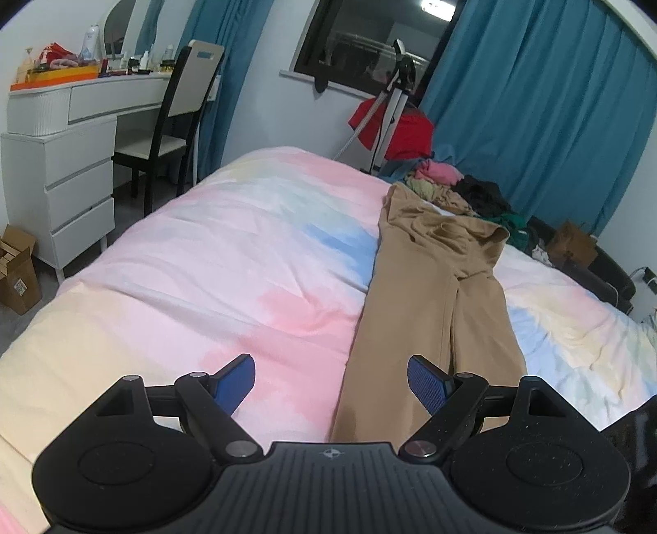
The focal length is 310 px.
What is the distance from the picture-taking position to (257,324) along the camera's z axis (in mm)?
282

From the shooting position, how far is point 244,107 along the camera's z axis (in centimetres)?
156.9

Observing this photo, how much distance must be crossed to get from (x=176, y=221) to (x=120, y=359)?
223 millimetres

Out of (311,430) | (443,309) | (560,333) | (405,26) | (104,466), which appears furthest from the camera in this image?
(405,26)

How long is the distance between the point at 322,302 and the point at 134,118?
4.479ft

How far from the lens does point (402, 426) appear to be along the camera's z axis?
9.43 inches

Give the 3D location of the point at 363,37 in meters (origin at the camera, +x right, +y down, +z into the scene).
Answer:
(0.166, -1.458, 1.386)

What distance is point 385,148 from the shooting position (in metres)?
1.35

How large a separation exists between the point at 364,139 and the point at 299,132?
0.46 m

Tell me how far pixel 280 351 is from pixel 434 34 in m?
1.95

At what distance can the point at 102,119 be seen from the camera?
2.244 ft

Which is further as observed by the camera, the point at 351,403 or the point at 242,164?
the point at 242,164

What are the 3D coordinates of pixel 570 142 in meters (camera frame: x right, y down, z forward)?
(1.455, -0.868, 1.322)

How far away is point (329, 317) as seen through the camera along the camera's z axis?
1.070 feet

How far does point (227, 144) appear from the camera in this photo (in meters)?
1.70

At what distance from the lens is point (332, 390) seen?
0.25m

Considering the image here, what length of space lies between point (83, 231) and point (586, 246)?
259.6 cm

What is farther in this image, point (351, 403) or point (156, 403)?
point (351, 403)

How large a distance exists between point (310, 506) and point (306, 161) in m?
0.72

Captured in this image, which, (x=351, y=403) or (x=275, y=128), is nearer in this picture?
(x=351, y=403)

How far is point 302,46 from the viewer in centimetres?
138.4

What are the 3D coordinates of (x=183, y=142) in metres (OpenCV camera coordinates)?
(-0.752, -0.694, 1.262)

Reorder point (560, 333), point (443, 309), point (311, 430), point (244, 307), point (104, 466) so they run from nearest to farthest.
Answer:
point (104, 466), point (311, 430), point (244, 307), point (443, 309), point (560, 333)
